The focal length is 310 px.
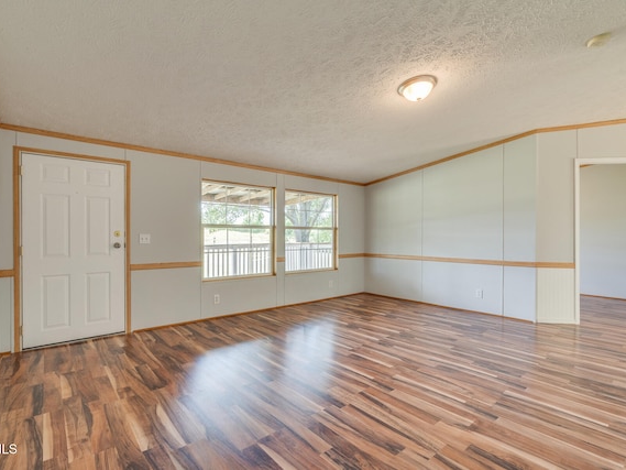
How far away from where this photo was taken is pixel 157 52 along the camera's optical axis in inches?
83.7

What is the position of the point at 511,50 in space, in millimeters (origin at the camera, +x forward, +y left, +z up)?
(2388, -1532, 1430)

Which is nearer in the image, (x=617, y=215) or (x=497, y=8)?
(x=497, y=8)

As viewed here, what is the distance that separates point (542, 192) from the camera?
13.8 feet

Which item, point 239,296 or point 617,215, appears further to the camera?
point 617,215

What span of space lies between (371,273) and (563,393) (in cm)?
418

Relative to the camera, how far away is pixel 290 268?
17.9 ft

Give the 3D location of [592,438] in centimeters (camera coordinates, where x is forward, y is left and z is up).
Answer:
(180, -163, -119)

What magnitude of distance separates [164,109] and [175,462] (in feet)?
9.36

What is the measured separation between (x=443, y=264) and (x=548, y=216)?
63.2 inches

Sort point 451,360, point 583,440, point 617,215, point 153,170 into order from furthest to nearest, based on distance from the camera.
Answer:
1. point 617,215
2. point 153,170
3. point 451,360
4. point 583,440

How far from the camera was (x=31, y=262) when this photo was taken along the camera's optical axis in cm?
317

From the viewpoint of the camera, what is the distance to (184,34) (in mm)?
1972

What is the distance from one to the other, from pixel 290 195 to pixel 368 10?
3.67 m

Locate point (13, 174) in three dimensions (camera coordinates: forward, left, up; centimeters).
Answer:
(309, 303, 61)

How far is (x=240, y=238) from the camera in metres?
4.76

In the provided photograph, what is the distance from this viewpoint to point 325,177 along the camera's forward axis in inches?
228

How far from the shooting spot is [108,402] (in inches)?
86.3

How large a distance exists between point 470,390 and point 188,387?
218 cm

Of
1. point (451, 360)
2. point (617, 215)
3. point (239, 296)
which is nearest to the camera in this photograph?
point (451, 360)

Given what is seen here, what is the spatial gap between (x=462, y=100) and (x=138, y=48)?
9.66 ft

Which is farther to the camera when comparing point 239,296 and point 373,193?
point 373,193

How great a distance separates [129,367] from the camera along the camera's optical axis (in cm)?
278
